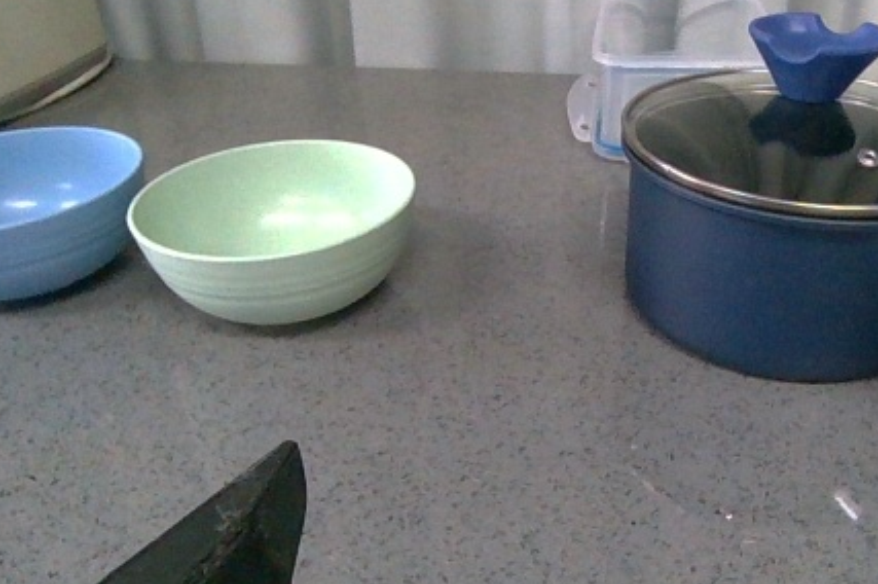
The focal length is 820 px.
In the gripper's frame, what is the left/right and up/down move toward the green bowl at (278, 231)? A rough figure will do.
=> 17 cm to the left; 14 cm down
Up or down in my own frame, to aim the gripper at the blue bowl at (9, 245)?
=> down
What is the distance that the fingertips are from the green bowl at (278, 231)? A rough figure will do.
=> around 40 cm
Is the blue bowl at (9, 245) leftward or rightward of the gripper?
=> left
